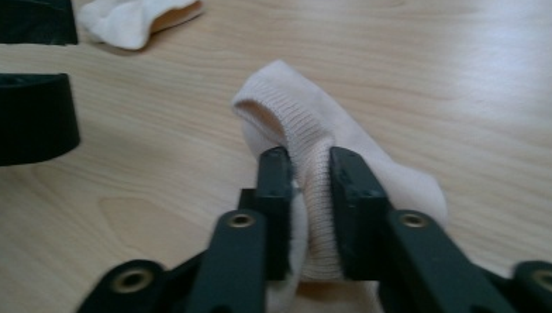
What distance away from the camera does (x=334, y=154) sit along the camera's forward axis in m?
0.09

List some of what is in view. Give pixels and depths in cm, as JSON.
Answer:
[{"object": "sock", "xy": [317, 129], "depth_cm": 10.3}]

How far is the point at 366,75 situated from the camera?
185mm

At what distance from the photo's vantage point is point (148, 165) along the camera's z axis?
0.17 m

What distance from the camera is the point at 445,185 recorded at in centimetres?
13.5

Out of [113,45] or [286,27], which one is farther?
[113,45]

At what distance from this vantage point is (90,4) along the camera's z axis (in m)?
0.25

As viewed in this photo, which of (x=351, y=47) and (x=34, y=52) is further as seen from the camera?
(x=34, y=52)

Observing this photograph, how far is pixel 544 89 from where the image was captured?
15.7cm

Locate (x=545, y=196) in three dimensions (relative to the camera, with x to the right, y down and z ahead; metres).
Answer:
(0.113, 0.017, 0.124)

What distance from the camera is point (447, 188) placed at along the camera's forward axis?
0.13 meters

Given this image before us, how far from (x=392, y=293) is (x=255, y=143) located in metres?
0.08

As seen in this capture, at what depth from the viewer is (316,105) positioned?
4.62 inches

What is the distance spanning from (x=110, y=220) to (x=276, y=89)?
0.350 ft

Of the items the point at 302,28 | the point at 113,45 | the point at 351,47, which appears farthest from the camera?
the point at 113,45

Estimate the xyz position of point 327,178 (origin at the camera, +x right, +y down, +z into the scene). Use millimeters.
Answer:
(16, 7, 93)

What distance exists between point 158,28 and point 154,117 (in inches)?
3.95
